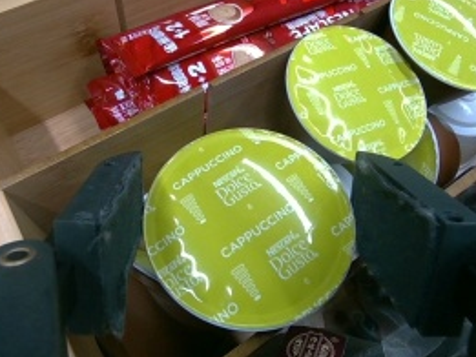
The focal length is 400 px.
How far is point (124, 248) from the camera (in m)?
0.081
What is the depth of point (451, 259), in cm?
6.7
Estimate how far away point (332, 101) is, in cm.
13.2
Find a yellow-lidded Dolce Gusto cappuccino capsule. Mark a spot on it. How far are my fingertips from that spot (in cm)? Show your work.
Where the fingertips would meet: at (244, 175), depth ≈ 11.2 cm
Yellow-lidded Dolce Gusto cappuccino capsule: at (248, 226), depth ≈ 9.7 cm
Forward = object depth − fingertip depth = 9.7 − 11.2 = -1.5 cm
Right of the fingertips ≈ 0.0 cm
Down from the fingertips ≈ 1.2 cm
Straight-line distance = √(forward² + right² + down²) = √((-1.5)² + 0.0² + 1.2²) = 1.9 cm
